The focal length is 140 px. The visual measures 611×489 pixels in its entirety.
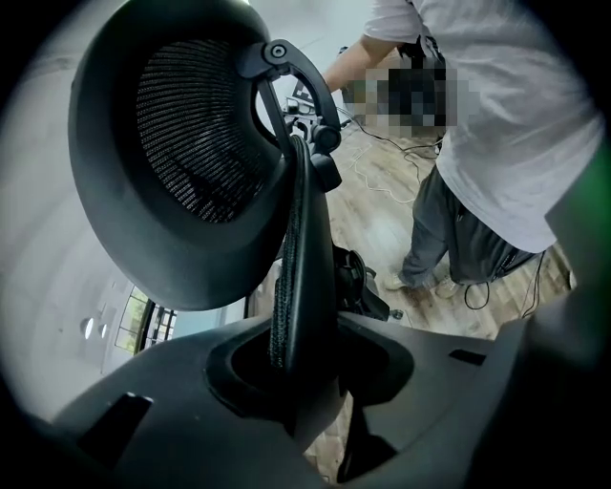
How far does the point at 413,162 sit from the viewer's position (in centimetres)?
145.6

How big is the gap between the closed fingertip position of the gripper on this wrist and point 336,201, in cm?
194.6

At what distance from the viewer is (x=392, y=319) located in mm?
853

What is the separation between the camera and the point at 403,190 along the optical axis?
1.37 m

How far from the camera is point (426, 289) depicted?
83.7cm

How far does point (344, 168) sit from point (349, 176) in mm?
327

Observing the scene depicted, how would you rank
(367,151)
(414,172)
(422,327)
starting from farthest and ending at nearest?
(367,151) > (414,172) > (422,327)

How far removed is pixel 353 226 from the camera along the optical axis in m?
1.52

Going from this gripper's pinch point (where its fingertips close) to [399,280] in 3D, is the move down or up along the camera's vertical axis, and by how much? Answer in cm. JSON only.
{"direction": "down", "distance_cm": 21.8}

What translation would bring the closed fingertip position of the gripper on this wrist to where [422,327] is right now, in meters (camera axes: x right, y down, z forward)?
(0.768, 0.509, 0.615)

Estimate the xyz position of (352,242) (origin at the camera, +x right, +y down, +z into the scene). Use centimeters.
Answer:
(47.6, -0.9, 142.5)

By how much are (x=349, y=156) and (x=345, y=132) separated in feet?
5.09

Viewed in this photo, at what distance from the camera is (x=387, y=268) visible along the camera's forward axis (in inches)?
42.96

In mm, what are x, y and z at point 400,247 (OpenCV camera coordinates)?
(814, 42, 1113)

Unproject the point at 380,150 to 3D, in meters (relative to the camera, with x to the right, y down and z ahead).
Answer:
(1.216, -1.516, 1.968)

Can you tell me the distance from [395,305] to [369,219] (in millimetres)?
892

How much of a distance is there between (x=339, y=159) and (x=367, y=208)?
1543 millimetres

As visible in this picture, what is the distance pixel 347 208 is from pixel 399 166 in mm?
933

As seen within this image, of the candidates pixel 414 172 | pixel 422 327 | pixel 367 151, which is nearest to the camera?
pixel 422 327

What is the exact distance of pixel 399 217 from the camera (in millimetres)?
1254

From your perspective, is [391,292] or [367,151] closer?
[391,292]

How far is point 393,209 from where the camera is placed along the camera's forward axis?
1.33 meters

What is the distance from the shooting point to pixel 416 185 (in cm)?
129.3

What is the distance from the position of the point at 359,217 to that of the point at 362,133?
253.6 centimetres

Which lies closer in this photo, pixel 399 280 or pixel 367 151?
pixel 399 280
